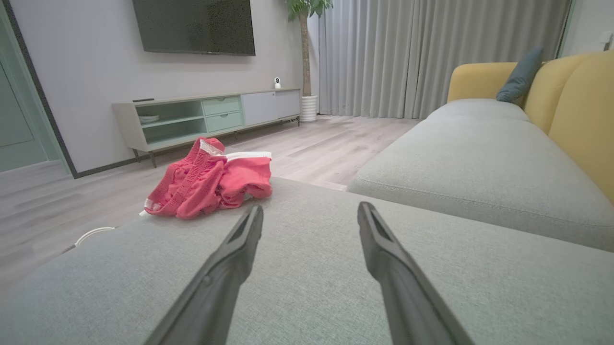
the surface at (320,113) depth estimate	433 cm
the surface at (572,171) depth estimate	56 cm
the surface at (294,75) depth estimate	352 cm
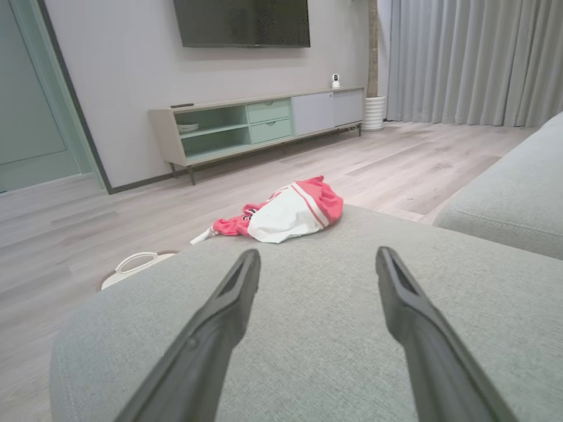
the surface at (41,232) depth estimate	170 cm
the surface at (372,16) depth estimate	318 cm
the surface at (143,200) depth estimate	200 cm
